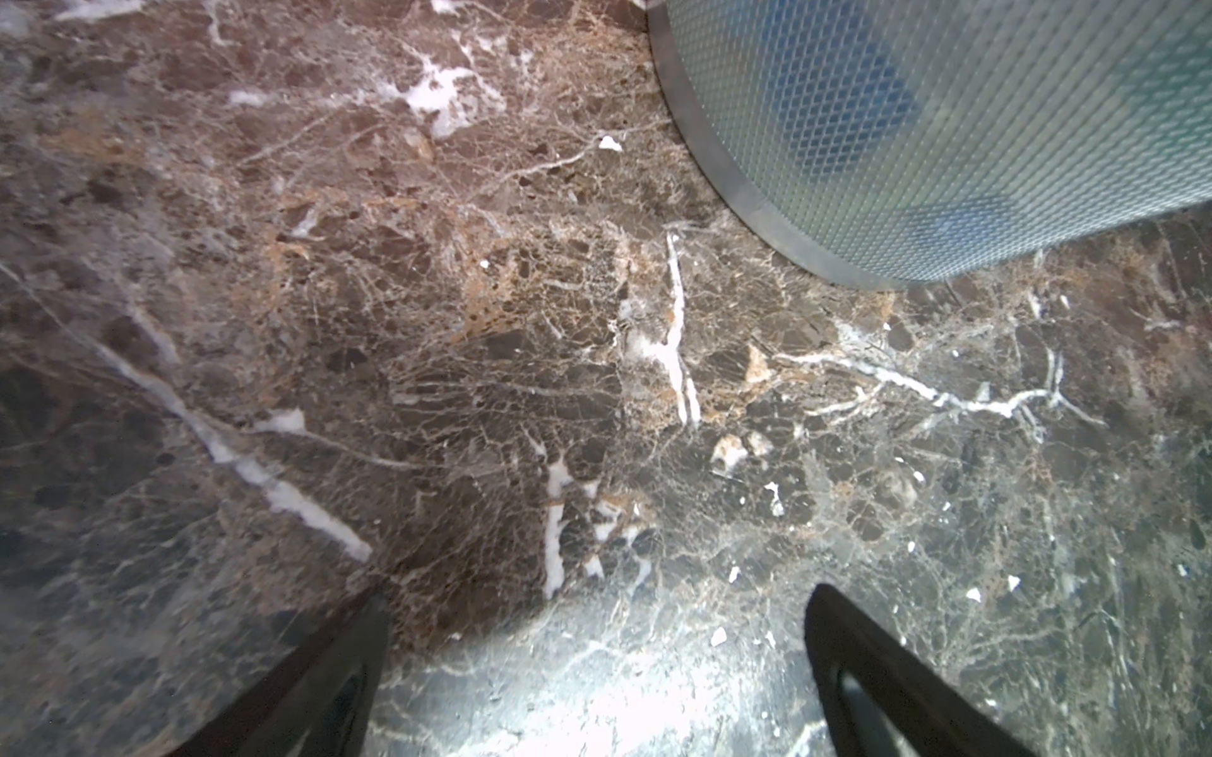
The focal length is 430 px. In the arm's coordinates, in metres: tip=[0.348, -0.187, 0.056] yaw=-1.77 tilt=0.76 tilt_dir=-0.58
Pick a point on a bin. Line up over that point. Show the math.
Bin: pixel (950, 131)
Where the gripper would land: (544, 569)
Gap right in the picture ≈ 0.100 m
Gap up in the picture ≈ 0.116 m
Picture right, in the arm's axes = (cos(yaw), sin(yaw)) = (cos(-1.77), sin(-1.77)) = (-0.198, -0.980)
Picture up, in the arm's axes = (-sin(yaw), cos(yaw)) = (0.980, -0.198)
Move = gap right × picture right + gap up × picture up = 0.100 × (-0.198, -0.980) + 0.116 × (0.980, -0.198) = (0.094, -0.121) m
Goal = tip + move = (0.348, -0.187) + (0.094, -0.121) = (0.442, -0.308) m
Length of the move = √(0.094² + (-0.121)²) = 0.153 m
Lined up already (within 0.02 m)? 0.153 ≥ 0.02, so no
